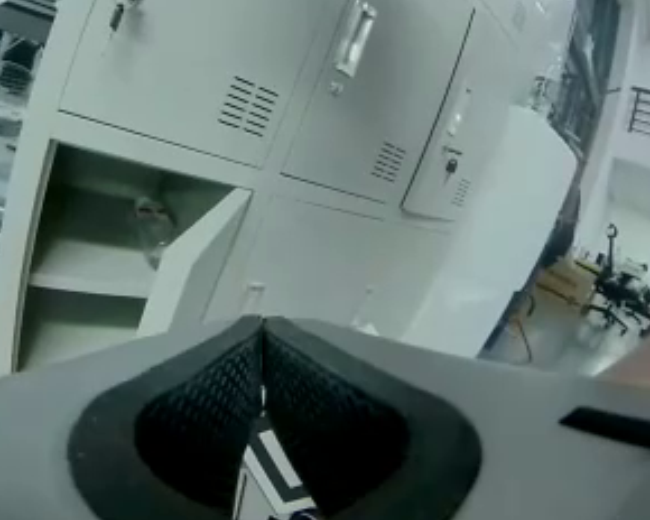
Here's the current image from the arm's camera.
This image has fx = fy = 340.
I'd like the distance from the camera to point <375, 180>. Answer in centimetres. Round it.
58 cm
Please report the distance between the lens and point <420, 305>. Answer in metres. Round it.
0.96 m
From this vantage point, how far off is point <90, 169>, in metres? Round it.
0.61 m
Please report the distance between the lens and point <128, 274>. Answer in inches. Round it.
19 in
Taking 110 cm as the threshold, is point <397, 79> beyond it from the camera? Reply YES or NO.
NO
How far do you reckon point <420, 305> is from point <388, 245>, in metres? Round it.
0.32 m
